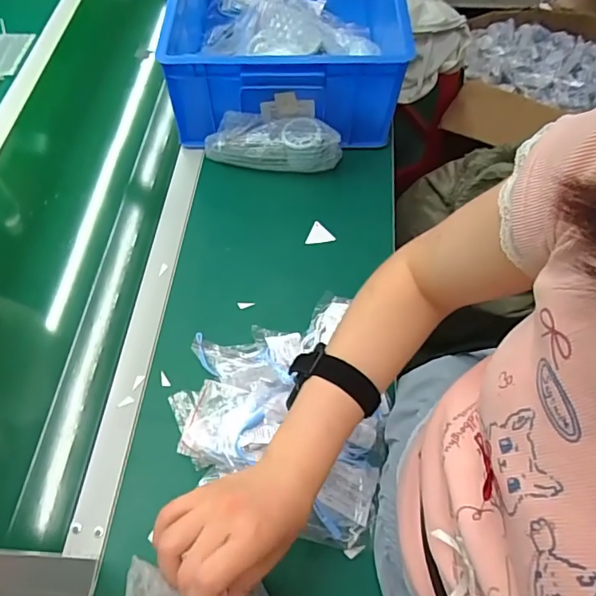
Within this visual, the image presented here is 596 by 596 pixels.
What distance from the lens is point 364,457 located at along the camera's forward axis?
0.54m

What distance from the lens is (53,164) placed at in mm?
1177

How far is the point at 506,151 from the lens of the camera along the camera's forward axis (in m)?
1.10

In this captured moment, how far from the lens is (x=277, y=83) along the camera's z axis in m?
0.65

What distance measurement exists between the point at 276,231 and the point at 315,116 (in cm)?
18.5

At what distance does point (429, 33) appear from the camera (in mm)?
1077

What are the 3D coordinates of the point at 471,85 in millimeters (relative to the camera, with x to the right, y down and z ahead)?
(448, -562, 1312)

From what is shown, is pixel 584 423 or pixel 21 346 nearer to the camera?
pixel 584 423

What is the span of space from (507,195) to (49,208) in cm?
68.5

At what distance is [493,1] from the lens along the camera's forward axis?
1.87 meters

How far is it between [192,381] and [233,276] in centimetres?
15.9

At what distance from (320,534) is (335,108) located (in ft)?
1.80

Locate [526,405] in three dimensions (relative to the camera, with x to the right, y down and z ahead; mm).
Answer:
(111, 52, 256)

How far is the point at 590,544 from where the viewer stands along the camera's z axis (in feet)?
0.72

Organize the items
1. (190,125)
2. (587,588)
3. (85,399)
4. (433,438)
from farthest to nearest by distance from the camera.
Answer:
1. (190,125)
2. (85,399)
3. (433,438)
4. (587,588)

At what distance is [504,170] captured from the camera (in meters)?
1.03

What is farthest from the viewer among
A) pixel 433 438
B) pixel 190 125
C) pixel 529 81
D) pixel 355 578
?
pixel 529 81

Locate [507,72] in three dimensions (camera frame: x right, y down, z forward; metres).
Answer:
(0.563, -0.620, 1.371)

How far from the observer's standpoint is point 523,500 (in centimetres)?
24.8

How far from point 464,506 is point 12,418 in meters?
0.85

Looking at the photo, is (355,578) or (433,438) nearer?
(433,438)

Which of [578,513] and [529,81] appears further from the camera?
[529,81]

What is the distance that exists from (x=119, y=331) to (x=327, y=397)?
358 millimetres
